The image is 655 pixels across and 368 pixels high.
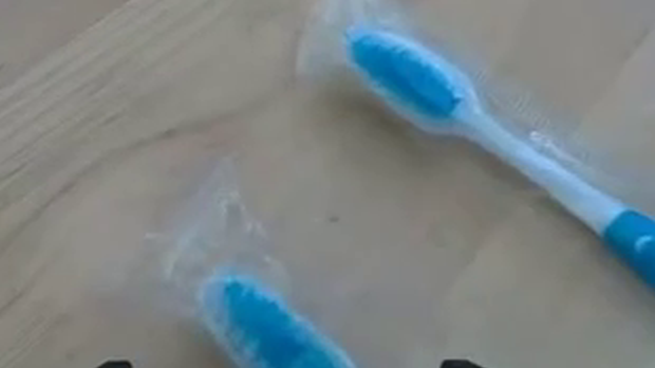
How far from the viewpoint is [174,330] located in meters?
0.112

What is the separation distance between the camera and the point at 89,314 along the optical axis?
4.33 inches

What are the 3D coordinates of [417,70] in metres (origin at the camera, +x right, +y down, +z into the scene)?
(0.017, -0.022, 0.143)

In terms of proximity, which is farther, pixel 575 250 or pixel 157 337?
pixel 575 250

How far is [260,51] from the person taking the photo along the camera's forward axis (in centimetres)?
15.1

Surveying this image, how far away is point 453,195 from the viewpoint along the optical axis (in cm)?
14.1

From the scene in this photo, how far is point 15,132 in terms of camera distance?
0.414ft

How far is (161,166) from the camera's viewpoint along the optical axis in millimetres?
130

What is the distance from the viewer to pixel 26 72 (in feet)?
0.441

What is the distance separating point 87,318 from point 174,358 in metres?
0.016

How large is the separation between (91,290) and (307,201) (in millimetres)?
44

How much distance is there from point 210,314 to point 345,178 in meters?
0.041

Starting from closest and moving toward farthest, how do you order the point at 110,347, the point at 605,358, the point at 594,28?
1. the point at 110,347
2. the point at 605,358
3. the point at 594,28

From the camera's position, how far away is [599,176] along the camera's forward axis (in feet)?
0.498

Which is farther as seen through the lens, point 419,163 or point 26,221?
point 419,163

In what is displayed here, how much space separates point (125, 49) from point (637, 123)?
0.111m

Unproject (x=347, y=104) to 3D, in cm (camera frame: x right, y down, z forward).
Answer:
(0.4, -1.6, 14.8)

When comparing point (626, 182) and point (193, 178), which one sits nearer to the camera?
point (193, 178)

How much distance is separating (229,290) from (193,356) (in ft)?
0.041

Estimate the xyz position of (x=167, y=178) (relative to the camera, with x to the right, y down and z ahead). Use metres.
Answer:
(-0.030, -0.001, 0.128)

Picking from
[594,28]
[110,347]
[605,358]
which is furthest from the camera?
[594,28]

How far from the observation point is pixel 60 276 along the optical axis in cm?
11.2
